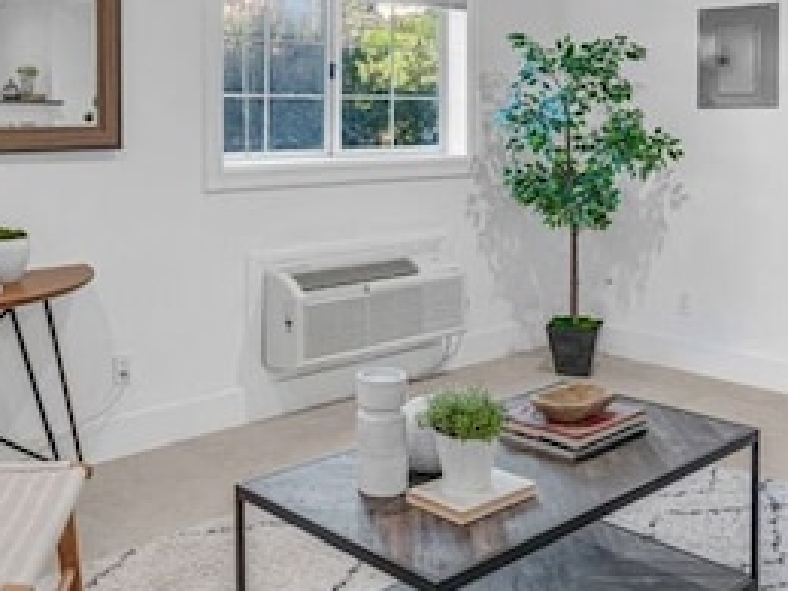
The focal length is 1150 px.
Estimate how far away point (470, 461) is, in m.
2.334
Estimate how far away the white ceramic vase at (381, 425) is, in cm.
238.3
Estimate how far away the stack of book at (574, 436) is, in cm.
274.0
